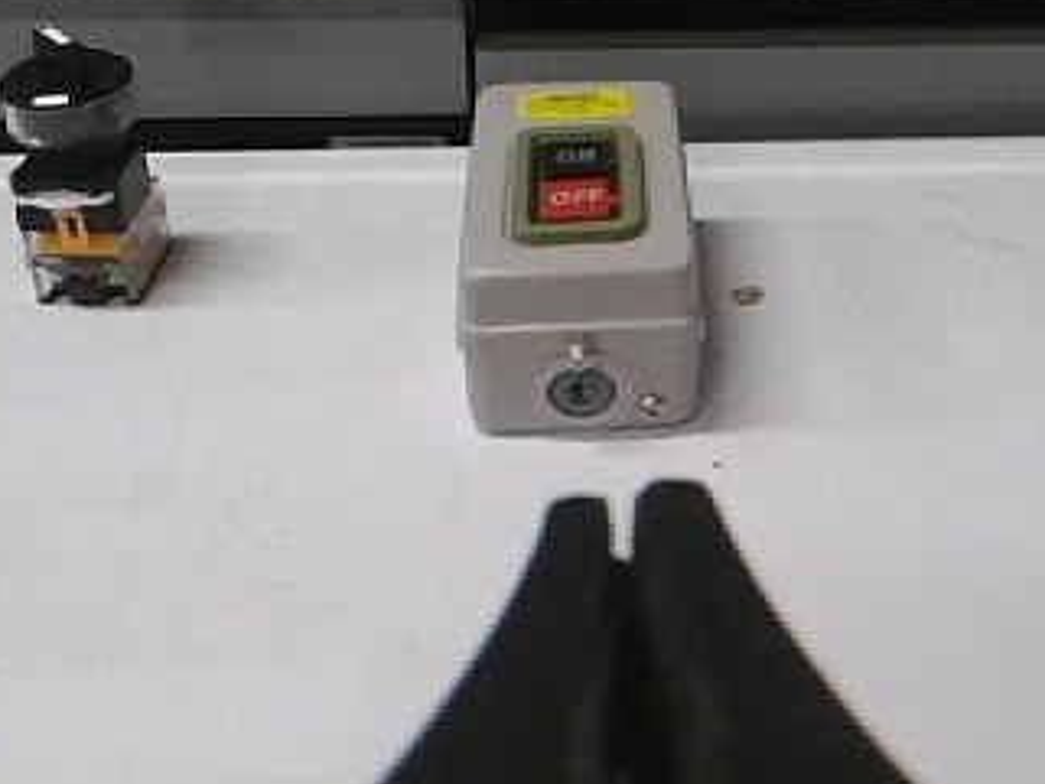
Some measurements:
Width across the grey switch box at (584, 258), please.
5.6 cm.

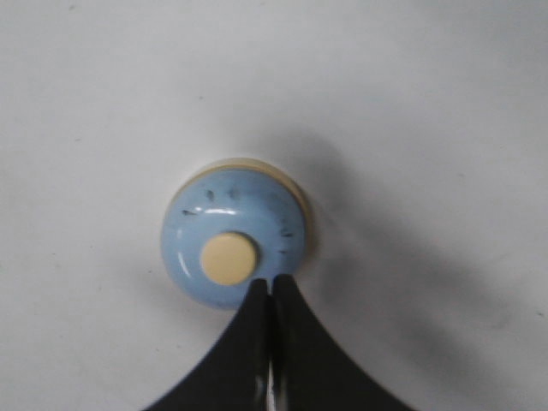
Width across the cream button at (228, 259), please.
2.0 cm.

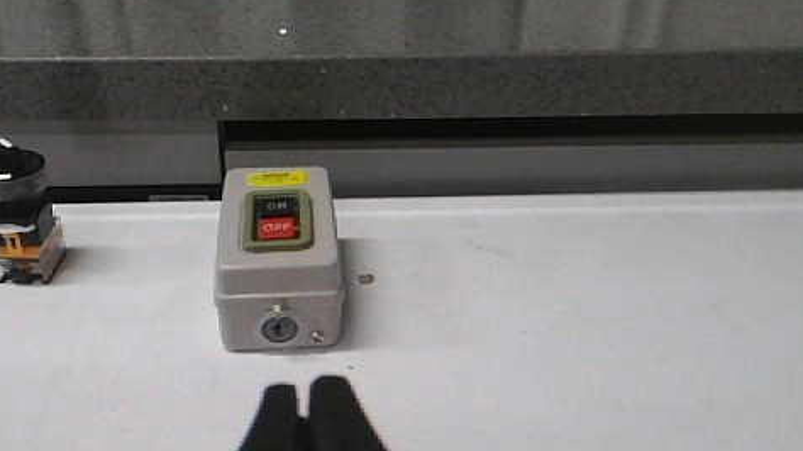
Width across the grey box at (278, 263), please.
5.6 cm.

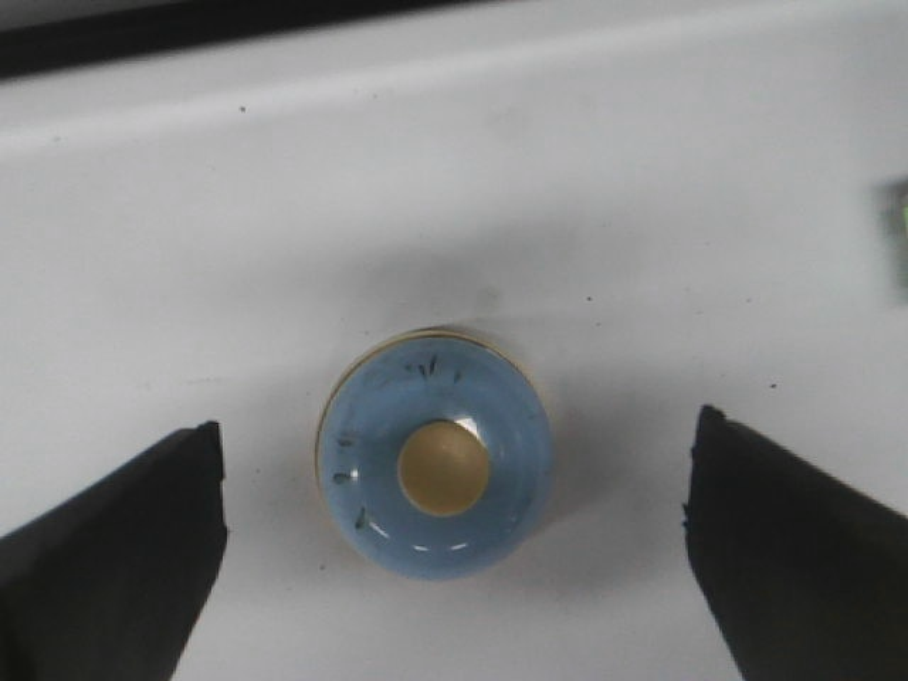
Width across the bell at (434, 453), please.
5.6 cm.

